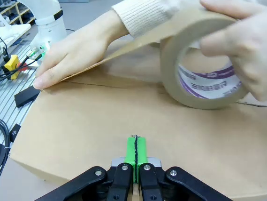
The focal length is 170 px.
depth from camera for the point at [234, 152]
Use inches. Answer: 6.2 in
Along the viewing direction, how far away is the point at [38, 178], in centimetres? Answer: 23.3 cm
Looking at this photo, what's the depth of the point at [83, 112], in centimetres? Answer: 19.3 cm
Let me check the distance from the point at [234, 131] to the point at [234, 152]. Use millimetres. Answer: 27 mm
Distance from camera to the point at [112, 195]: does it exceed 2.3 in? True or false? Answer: True
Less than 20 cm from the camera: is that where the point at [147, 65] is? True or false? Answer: False
